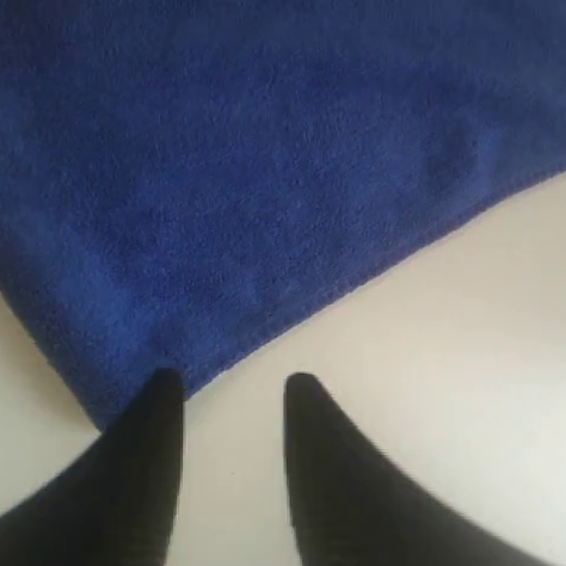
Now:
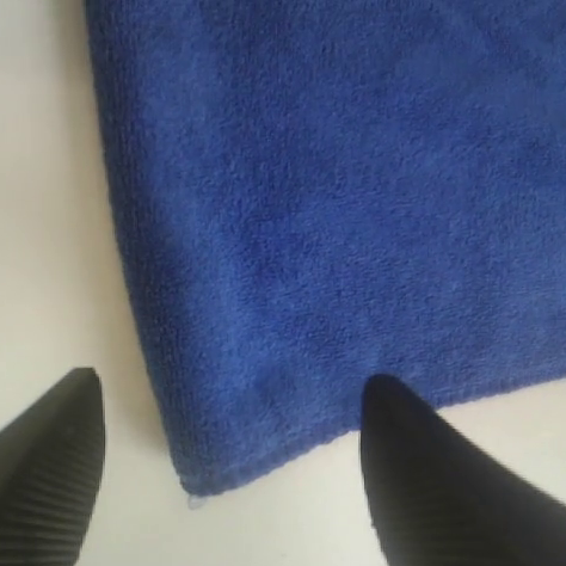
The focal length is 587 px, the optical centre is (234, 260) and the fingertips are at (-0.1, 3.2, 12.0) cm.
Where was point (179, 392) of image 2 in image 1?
[75, 370]
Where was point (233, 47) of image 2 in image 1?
[26, 79]
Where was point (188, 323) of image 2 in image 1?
[65, 312]
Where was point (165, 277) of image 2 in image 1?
[33, 283]
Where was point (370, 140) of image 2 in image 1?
[177, 112]
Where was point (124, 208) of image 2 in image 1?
out of view
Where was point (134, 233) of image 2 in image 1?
out of view
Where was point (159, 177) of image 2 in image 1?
out of view
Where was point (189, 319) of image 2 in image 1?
[66, 309]
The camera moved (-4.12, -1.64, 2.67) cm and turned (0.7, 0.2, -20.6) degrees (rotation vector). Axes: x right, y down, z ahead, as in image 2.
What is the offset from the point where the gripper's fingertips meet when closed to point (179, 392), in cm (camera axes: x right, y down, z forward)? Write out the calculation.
Same point in image 1: (75, 370)
Lens distortion: small
Without the rotation = (75, 370) rotated by (-0.7, -0.2, 20.6) degrees = (43, 314)
Disparity in x = 43 - 179 = -136 px
Pixels from centre = 43 - 234 = -191 px
Depth = (focal length * move right - pixels from centre * move ahead) / disparity = (587 * (-4.12) - (-191) * 2.67) / (-136) = (-2418.44 - (-509.97)) / (-136) = -1908.47 / (-136) = 14.0 cm
Right of the camera = (x - centre x) * depth / focal length = (179 - 234) * 14.0 / 587 = -1.3 cm
Down from the camera = (y - centre y) * depth / focal length = (392 - 260) * 14.0 / 587 = 3.1 cm
From the fingertips = (right, down, depth) - fingertips = (-1.3, 3.1, 14.0) - (-0.1, 3.2, 12.0) = (-1.2, -0.1, 2.0) cm
If I closed now, would that point be between the fingertips? no
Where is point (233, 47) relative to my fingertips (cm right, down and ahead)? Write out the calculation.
Same point in image 1: (26, 79)
Lens distortion: small
Without the rotation = (26, 79) rotated by (-0.7, -0.2, 20.6) degrees = (100, 25)
Disparity in x = 100 - 233 = -133 px
Pixels from centre = 100 - 234 = -134 px
Depth = (focal length * move right - pixels from centre * move ahead) / disparity = (587 * (-4.12) - (-134) * 2.67) / (-133) = (-2418.44 - (-357.78)) / (-133) = -2060.66 / (-133) = 15.5 cm
Right of the camera = (x - centre x) * depth / focal length = (233 - 234) * 15.5 / 587 = 0.0 cm
Down from the camera = (y - centre y) * depth / focal length = (47 - 260) * 15.5 / 587 = -5.6 cm
From the fingertips = (right, down, depth) - fingertips = (0.0, -5.6, 15.5) - (-0.1, 3.2, 12.0) = (0.1, -8.8, 3.5) cm
If I closed now, would that point be between the fingertips? no
